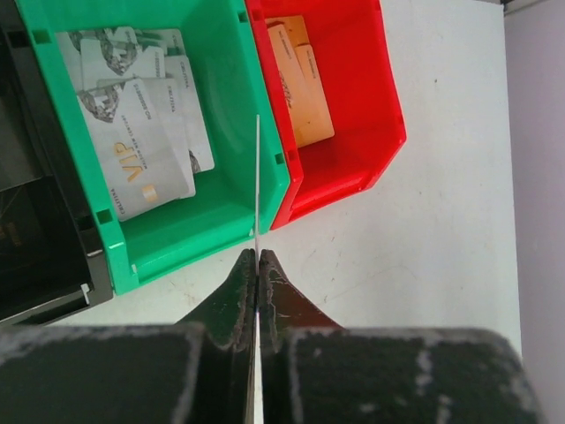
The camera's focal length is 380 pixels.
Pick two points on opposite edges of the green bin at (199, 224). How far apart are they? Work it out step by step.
Real size ≈ 11.8 cm
Edge pixels: (70, 146), (263, 81)
Size in the image = √((263 - 70)² + (146 - 81)²) = 204 px
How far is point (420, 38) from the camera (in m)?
0.43
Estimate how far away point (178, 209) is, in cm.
27.5
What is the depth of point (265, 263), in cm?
12.5
